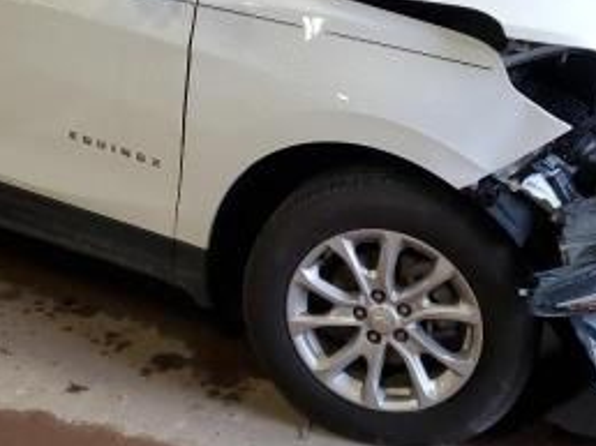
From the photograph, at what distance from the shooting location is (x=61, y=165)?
117 inches

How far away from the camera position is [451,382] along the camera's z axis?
2686mm

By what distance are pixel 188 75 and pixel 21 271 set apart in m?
1.28

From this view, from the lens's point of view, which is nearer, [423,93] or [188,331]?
[423,93]

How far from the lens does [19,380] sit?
305 centimetres

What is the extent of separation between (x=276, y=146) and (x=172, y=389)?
2.73 feet

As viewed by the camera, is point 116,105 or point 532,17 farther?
point 116,105

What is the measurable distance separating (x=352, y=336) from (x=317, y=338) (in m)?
0.10

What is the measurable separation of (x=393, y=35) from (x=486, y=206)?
0.42 metres

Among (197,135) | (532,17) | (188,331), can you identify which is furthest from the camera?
(188,331)

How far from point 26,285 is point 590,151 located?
1882 mm

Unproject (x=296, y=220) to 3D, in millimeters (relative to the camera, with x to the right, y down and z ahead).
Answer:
(-4, -8, 2660)

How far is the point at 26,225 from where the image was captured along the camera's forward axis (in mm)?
3164

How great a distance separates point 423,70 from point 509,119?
0.21 m

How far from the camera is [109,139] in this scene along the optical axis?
2850 millimetres

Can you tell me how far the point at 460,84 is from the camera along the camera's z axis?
2.36m

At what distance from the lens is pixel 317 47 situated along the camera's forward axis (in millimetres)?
2477

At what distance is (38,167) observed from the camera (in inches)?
119

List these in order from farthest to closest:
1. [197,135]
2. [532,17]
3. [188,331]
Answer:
[188,331], [197,135], [532,17]

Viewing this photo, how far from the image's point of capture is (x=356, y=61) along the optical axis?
2.44 m

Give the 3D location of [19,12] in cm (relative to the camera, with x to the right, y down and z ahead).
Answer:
(-74, -56, 286)

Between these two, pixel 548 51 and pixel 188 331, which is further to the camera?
pixel 188 331

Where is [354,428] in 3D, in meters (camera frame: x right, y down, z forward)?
(0.14, 0.50, 2.82)
